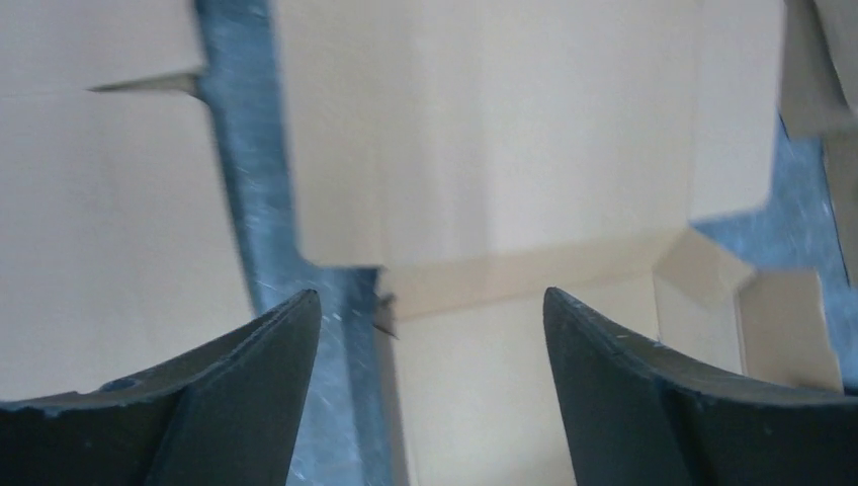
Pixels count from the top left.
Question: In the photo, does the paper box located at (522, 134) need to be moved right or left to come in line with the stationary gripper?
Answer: Left

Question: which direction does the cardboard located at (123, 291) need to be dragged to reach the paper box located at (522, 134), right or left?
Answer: Right

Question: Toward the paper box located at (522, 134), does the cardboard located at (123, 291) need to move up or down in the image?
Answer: Up

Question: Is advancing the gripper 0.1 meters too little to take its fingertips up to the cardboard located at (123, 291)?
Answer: Nope

